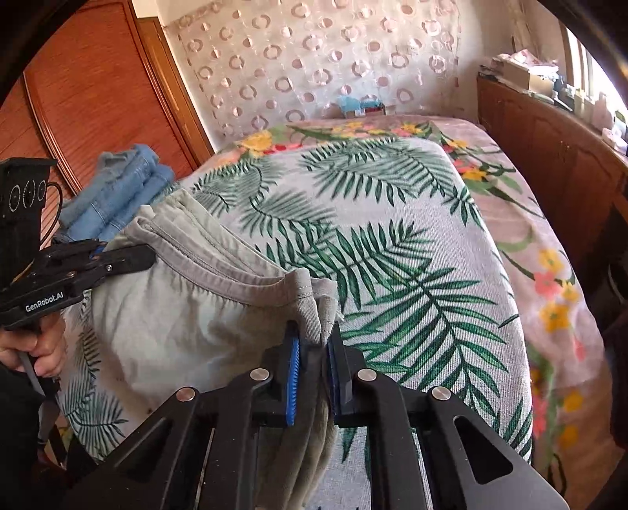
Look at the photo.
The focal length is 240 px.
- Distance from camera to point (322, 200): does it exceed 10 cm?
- Yep
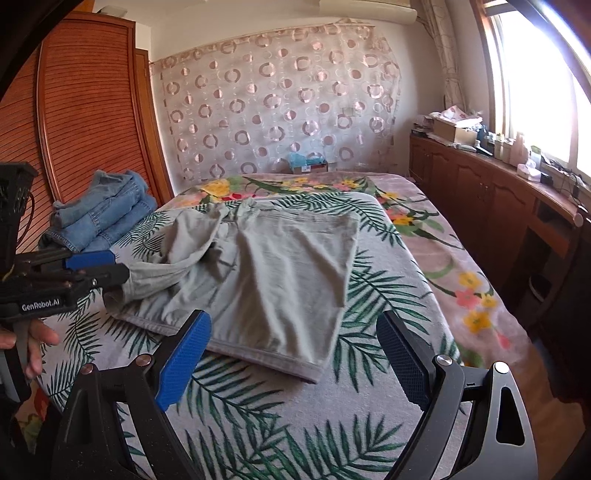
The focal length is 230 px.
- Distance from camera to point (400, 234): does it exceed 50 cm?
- Yep
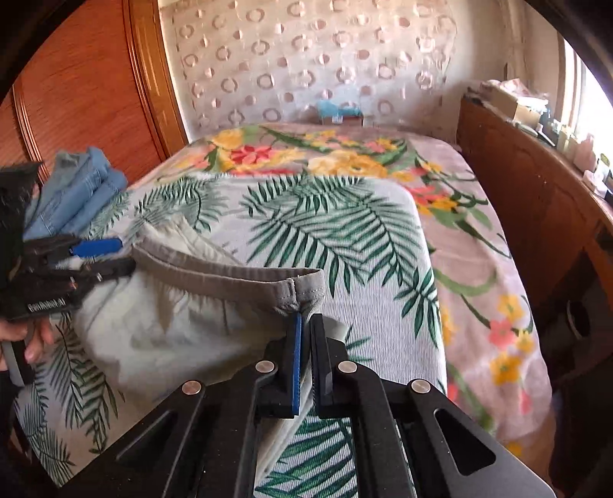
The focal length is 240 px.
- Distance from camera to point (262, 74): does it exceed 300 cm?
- Nope
